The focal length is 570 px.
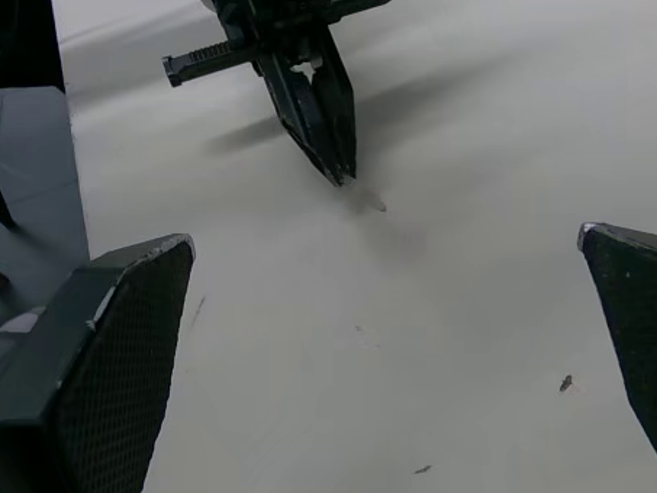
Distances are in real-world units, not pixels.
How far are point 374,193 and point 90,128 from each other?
8.00 inches

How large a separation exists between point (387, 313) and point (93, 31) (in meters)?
0.351

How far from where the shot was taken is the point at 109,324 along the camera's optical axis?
2.66 inches

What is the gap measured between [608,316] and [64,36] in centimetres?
46.8

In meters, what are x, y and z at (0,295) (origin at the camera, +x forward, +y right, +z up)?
(1.092, -0.627, -0.092)

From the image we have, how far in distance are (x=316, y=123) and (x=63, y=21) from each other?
33.0 centimetres

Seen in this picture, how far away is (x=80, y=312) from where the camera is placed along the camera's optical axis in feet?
0.220

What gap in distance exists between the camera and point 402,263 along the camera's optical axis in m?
0.255

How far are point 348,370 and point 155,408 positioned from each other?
15.1 cm

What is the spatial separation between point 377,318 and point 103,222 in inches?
6.50

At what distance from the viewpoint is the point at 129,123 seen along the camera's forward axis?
36.1 centimetres

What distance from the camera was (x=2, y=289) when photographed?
1.099 m

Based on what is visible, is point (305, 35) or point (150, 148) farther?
point (150, 148)

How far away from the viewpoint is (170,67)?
27.1 centimetres

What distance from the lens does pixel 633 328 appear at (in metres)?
0.088

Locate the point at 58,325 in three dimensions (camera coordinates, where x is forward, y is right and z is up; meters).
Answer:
(0.065, -0.031, -0.009)

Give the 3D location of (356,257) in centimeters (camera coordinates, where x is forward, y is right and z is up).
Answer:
(26.2, 1.3, -0.5)

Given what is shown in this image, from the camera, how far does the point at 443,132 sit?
0.299m

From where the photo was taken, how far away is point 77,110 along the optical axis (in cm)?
37.9
